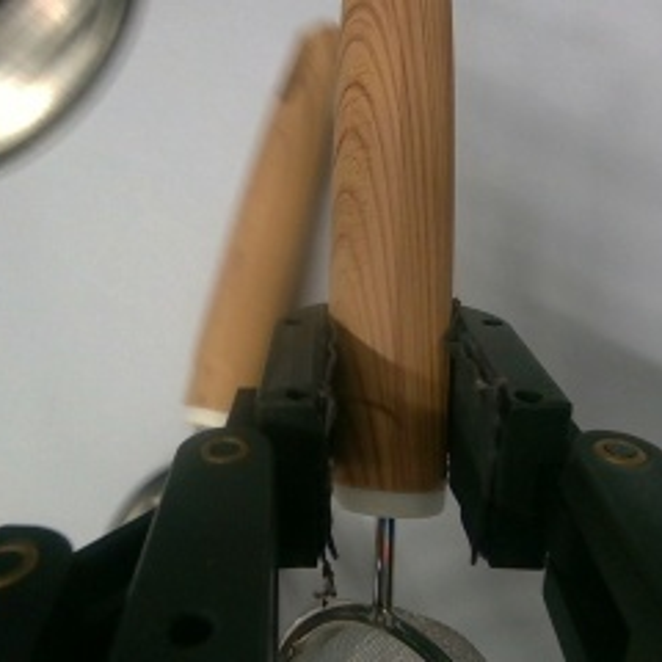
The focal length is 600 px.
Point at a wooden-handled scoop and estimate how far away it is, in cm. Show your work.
Position in the image: (390, 277)
Endpoints: (333, 257), (451, 260)
Size in the image = √((451 − 333)² + (260 − 257)²) = 118 px
Real size ≈ 1.9 cm
Distance = focal length × real size / size in the image = 600 × 1.9 / 118 = 9.7 cm
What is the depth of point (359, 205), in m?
0.098
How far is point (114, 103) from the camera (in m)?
0.212
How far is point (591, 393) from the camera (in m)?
0.143
